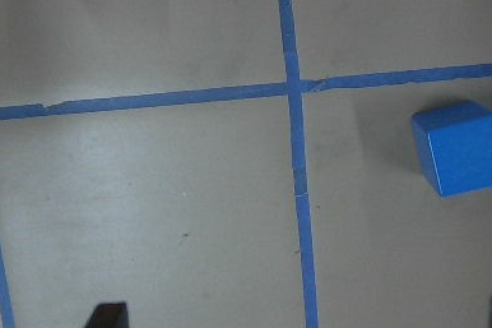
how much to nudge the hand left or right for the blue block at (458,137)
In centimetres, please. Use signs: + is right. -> 11.8
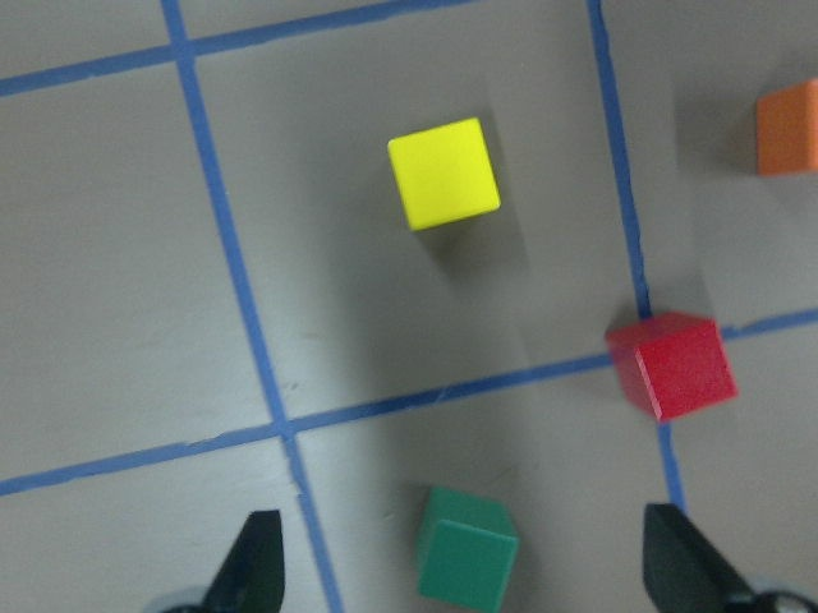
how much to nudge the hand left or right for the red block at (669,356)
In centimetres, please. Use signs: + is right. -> 12.9
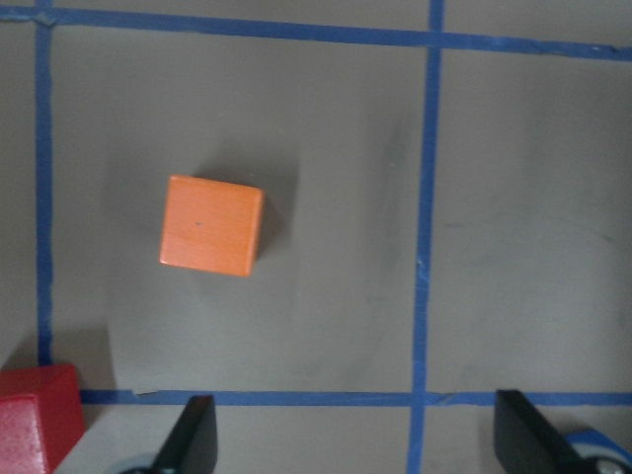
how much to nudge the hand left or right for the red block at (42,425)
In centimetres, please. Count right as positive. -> -16.4
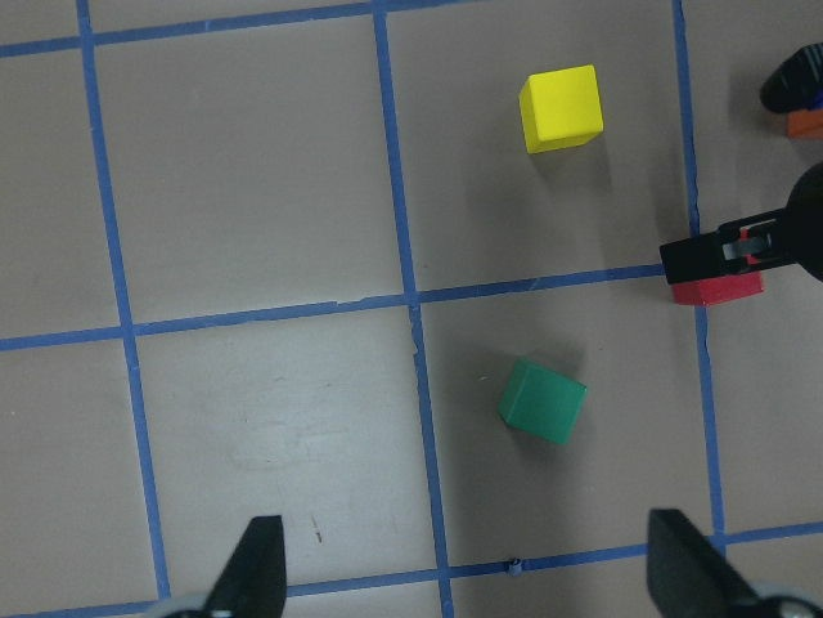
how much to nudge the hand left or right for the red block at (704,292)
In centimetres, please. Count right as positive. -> 20.2
